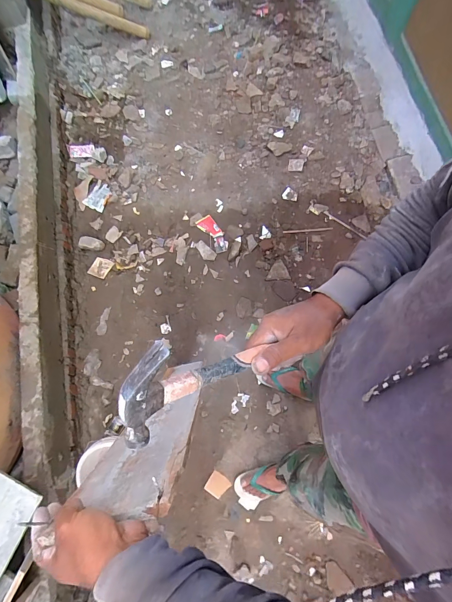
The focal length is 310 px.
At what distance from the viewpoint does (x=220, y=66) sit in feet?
6.090

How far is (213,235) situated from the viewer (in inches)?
62.87

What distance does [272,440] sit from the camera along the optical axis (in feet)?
4.296

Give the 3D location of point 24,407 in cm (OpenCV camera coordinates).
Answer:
(-70.2, 37.4, 109.1)

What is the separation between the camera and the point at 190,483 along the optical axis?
49.73 inches

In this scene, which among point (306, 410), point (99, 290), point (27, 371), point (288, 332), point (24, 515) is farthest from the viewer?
point (99, 290)

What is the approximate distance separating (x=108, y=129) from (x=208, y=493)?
6.183 ft

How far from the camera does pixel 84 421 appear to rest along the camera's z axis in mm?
1316

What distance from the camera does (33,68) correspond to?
1.503 meters

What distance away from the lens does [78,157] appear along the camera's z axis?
5.537ft

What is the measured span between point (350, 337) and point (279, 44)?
2.194 meters

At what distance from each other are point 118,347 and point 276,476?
860 mm

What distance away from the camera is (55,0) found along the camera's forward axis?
165.4 centimetres

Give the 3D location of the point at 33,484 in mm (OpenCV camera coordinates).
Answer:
(-633, 601, 1025)

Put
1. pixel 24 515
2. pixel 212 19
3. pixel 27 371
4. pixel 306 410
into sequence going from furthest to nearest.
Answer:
pixel 212 19 → pixel 306 410 → pixel 27 371 → pixel 24 515

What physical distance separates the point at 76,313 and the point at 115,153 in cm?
91.1

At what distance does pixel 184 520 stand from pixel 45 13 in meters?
2.653

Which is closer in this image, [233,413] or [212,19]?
[233,413]

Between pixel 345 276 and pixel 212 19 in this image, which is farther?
pixel 212 19

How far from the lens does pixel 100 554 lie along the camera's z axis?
0.317 m

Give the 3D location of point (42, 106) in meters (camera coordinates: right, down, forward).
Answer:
(-0.926, -0.979, 1.575)

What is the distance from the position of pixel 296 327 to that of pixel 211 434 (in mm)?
1076

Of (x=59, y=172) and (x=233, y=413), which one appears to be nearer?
(x=233, y=413)
